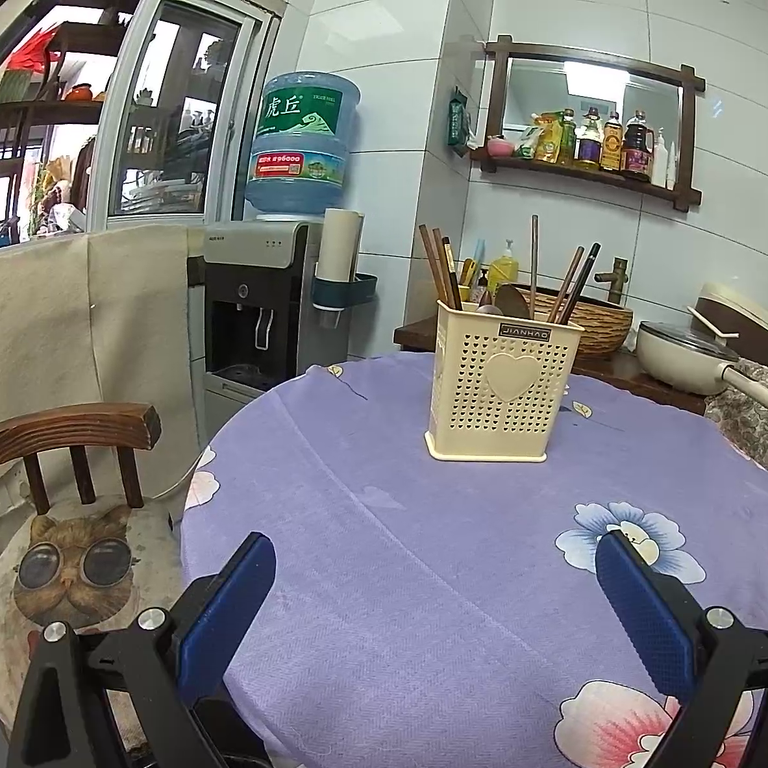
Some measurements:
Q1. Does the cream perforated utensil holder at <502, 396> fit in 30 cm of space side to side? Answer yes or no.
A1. Yes.

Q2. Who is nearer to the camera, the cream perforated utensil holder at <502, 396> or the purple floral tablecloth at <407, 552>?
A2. The purple floral tablecloth.

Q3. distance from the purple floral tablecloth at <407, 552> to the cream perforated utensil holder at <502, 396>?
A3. 18.6 cm.

